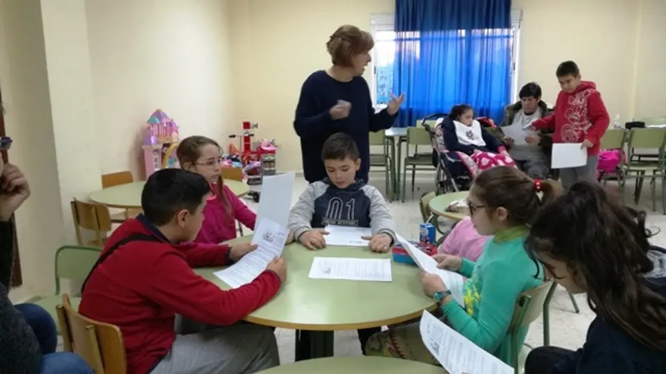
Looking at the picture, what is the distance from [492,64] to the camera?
698 centimetres

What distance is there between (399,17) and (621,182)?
3.50 meters

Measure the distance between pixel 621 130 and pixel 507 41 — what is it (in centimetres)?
226

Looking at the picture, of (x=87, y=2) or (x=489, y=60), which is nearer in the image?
(x=87, y=2)

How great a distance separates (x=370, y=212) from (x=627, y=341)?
52.8 inches

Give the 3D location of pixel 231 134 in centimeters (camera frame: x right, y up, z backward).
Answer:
(-145, 74, -739)

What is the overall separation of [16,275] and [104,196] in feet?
2.27

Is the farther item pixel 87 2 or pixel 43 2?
pixel 87 2

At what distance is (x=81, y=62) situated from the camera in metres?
3.33

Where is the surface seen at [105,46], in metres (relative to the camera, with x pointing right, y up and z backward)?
(-1.87, 1.15, -4.27)

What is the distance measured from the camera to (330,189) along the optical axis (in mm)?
2305

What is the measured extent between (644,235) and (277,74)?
22.6 feet

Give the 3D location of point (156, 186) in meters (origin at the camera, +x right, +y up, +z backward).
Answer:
(-0.52, 0.00, -1.54)

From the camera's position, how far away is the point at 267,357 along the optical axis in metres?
1.60

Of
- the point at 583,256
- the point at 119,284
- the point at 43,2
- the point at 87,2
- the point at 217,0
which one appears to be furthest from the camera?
the point at 217,0

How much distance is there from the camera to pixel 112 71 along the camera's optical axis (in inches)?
171

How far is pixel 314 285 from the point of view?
160cm

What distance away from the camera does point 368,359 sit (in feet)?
4.05

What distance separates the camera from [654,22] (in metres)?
6.68

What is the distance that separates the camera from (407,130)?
227 inches

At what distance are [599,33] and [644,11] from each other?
59 centimetres

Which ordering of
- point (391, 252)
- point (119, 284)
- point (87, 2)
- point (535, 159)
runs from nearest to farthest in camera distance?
point (119, 284) < point (391, 252) < point (87, 2) < point (535, 159)

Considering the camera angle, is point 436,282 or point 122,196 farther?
point 122,196
